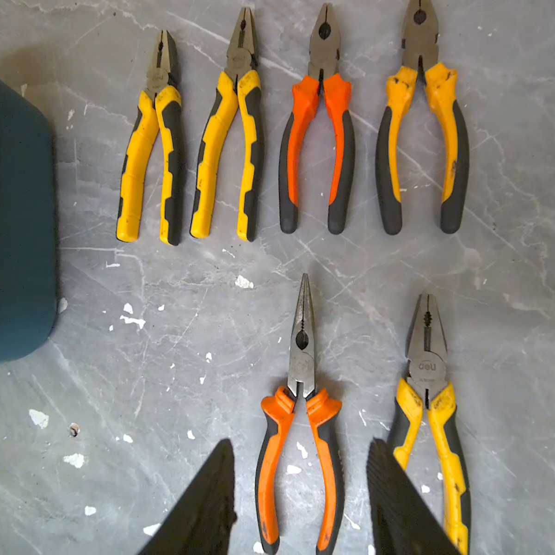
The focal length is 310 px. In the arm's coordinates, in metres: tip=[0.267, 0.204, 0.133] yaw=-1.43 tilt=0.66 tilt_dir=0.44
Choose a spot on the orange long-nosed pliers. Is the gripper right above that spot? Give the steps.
Orange long-nosed pliers: at (303, 366)
Going straight down, the gripper lands at: (335, 388)
Error right in the image ≈ -0.019 m
Error up in the image ≈ 0.016 m
Image right, in the arm's axes = (cos(yaw), sin(yaw)) = (cos(-1.43), sin(-1.43)) = (0.140, -0.990)
Image up, in the arm's axes = (-sin(yaw), cos(yaw)) = (0.990, 0.140)
Move = error right × image right + error up × image up = -0.019 × (0.140, -0.990) + 0.016 × (0.990, 0.140) = (0.013, 0.021) m
New position = tip + move = (0.267, 0.204) + (0.013, 0.021) = (0.280, 0.225) m
Length of the move = √(0.013² + 0.021²) = 0.025 m
Lined up (within 0.02 m)? 0.025 ≥ 0.02, so no
